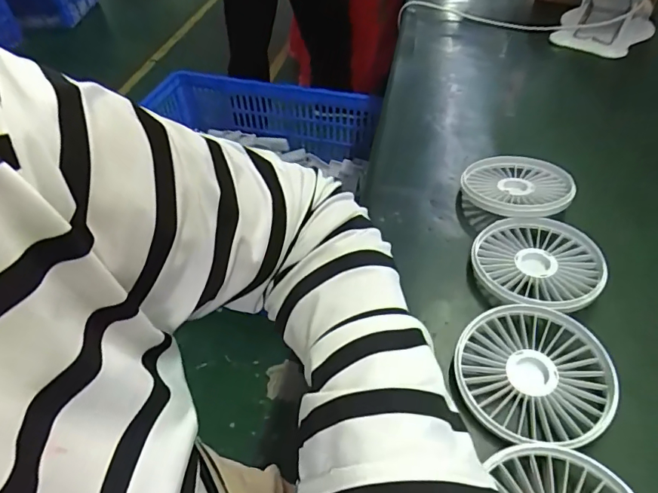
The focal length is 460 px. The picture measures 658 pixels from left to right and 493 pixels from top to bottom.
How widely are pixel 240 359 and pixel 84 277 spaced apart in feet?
3.135

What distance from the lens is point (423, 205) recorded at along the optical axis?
40.3cm

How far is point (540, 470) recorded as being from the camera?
24.6 centimetres

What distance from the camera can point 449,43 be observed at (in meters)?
0.642

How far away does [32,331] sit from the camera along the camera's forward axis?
16.4cm

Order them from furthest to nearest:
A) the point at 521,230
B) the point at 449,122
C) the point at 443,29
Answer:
1. the point at 443,29
2. the point at 449,122
3. the point at 521,230

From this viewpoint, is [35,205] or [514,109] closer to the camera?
[35,205]

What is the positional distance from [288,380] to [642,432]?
91.0 cm

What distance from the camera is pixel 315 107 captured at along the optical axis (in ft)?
4.105

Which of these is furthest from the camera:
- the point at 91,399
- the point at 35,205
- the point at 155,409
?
the point at 155,409

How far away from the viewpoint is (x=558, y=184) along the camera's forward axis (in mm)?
397

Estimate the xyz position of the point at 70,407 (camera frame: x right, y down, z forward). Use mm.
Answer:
(-98, 61, 176)

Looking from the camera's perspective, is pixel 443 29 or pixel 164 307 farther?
pixel 443 29

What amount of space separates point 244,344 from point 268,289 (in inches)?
34.10

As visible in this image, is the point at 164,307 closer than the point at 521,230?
Yes

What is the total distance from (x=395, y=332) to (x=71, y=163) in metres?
0.159

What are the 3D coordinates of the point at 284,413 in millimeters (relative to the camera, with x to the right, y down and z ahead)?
(-97, 363, 1000)

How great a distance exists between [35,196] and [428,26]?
63.0cm

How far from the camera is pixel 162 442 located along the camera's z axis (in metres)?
0.206

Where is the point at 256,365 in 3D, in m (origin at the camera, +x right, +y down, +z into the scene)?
(-0.171, 0.285, 1.096)

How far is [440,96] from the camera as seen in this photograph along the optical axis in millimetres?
524

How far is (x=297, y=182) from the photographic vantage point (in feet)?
0.904

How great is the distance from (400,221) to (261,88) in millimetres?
887
